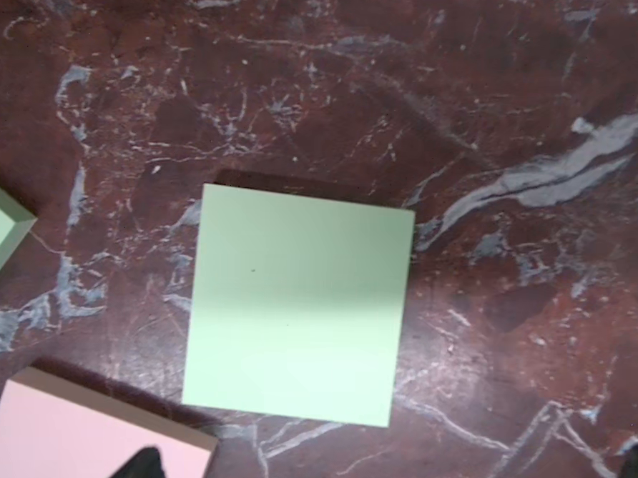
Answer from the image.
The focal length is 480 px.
pixel x=169, y=440 distance from lens (mm): 194
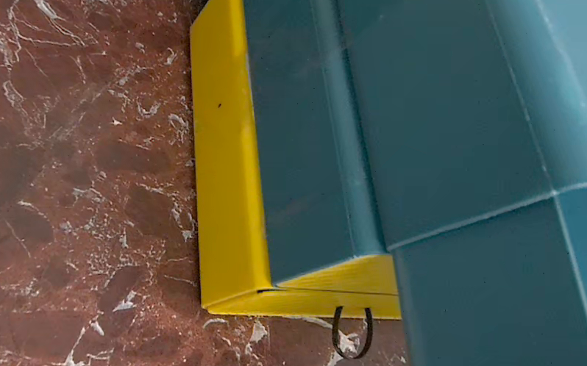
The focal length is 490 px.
pixel x=116, y=332 distance from lens (mm): 279
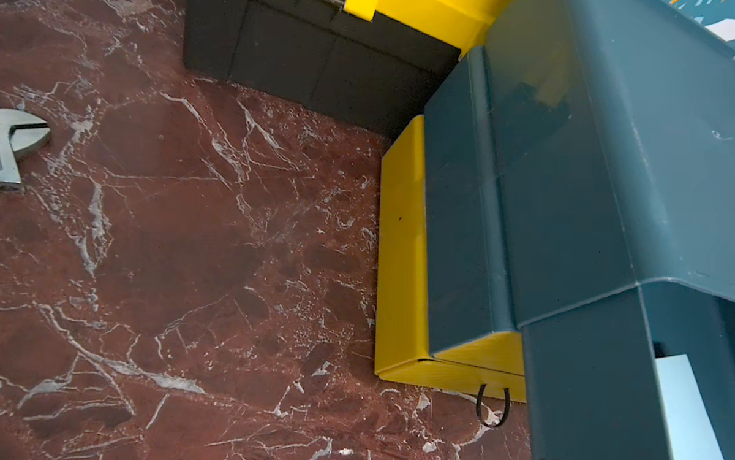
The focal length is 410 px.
pixel x=574, y=233 distance from lens (mm): 194
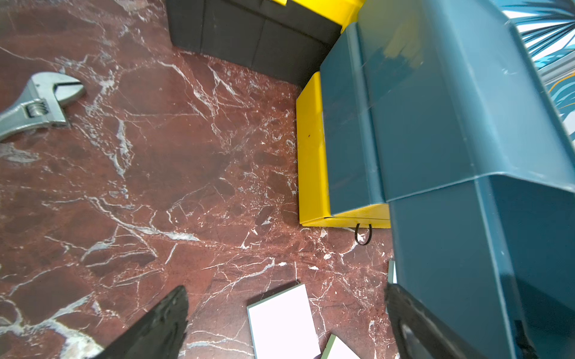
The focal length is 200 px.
pixel x=435, y=248 distance from lens (mm): 126
